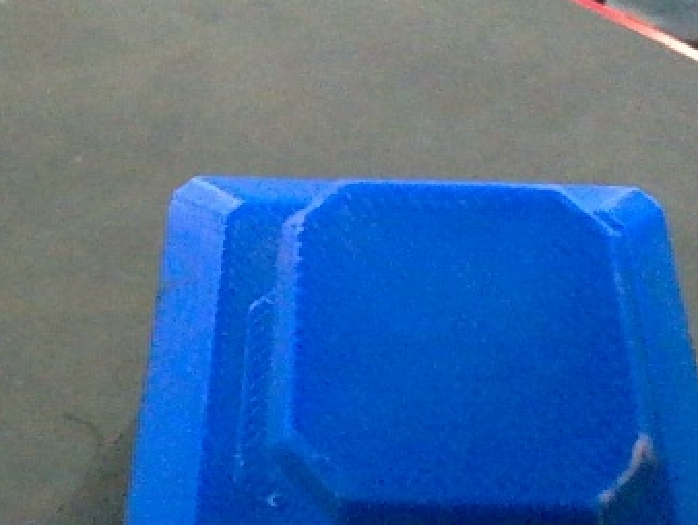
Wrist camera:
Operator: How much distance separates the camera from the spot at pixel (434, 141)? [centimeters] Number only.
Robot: 66.6
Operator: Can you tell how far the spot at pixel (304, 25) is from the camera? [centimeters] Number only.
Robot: 88.3
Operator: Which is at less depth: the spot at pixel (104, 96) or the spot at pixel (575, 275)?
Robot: spot at pixel (575, 275)
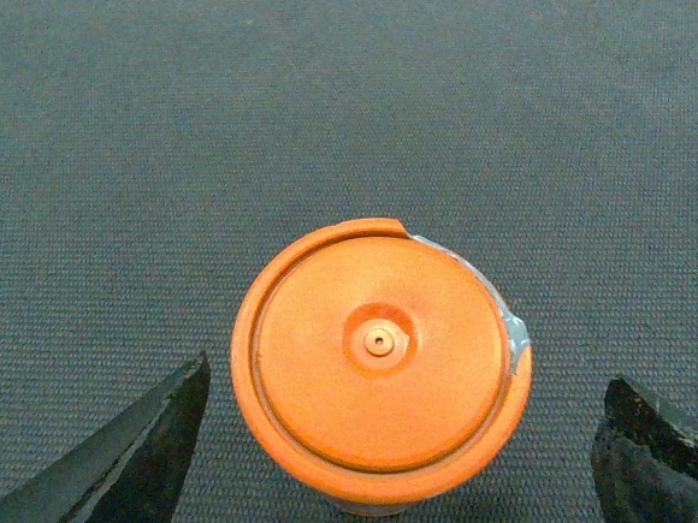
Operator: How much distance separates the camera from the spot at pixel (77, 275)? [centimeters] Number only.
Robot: 17.4
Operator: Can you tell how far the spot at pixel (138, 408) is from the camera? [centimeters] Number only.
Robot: 8.1
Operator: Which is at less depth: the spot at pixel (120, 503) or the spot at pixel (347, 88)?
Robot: spot at pixel (120, 503)
